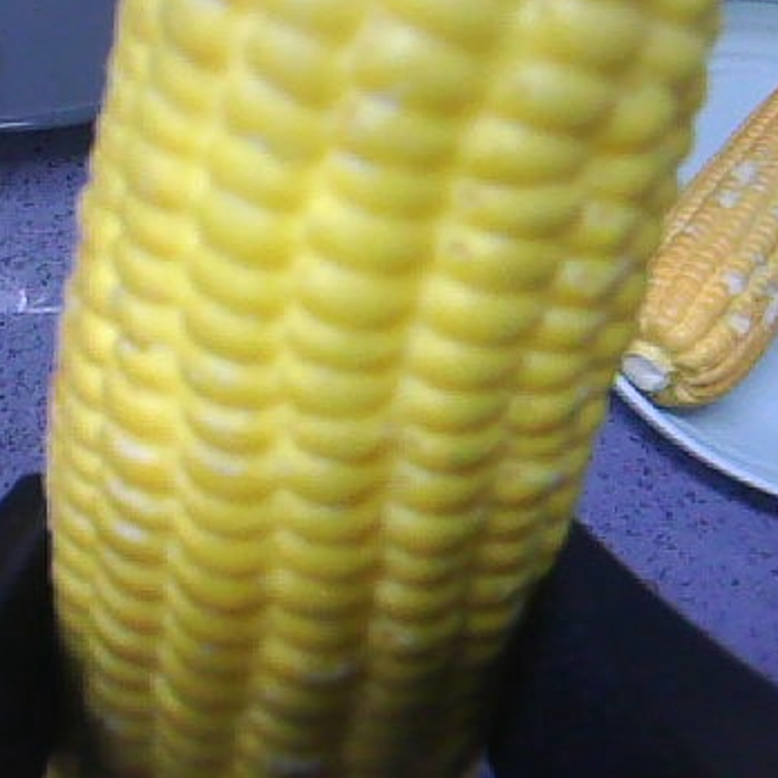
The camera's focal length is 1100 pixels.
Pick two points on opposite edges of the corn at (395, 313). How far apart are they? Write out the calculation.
Real size ≈ 4.4 cm
Opposite edges: (80, 255), (621, 355)
Apparent size = √((621 - 80)² + (355 - 255)²) = 550 px
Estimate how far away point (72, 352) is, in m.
0.094
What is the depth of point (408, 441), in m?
0.082
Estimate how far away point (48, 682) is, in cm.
7.6
